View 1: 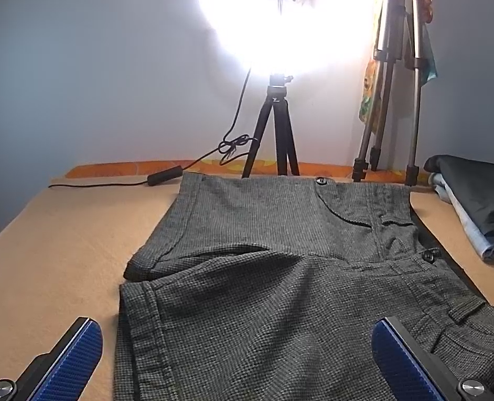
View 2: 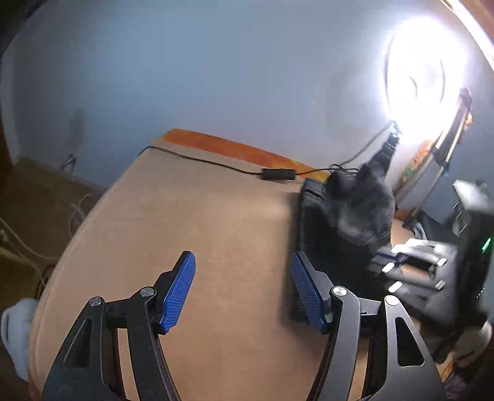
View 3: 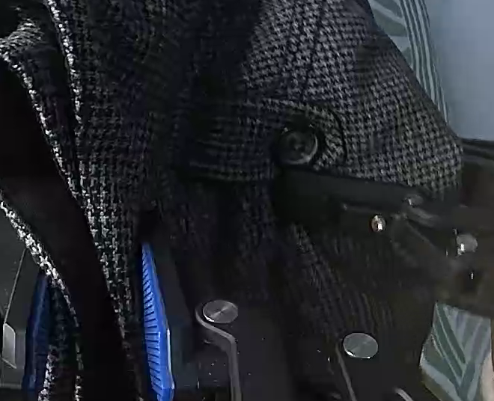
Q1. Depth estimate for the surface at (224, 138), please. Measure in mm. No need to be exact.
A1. 130

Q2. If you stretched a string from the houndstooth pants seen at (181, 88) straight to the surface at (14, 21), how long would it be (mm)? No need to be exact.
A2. 45

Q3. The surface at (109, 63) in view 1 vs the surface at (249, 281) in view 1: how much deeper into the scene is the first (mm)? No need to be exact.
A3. 302

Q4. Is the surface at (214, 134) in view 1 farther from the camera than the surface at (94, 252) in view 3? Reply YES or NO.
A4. YES

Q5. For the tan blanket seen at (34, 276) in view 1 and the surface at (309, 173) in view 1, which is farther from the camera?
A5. surface at (309, 173) in view 1

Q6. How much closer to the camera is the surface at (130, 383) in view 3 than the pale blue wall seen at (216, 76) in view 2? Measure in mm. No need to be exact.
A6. 275

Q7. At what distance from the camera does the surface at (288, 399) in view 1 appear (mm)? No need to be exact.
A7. 192

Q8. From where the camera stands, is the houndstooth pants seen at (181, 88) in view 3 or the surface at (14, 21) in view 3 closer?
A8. surface at (14, 21) in view 3

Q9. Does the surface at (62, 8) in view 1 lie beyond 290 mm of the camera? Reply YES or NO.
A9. YES

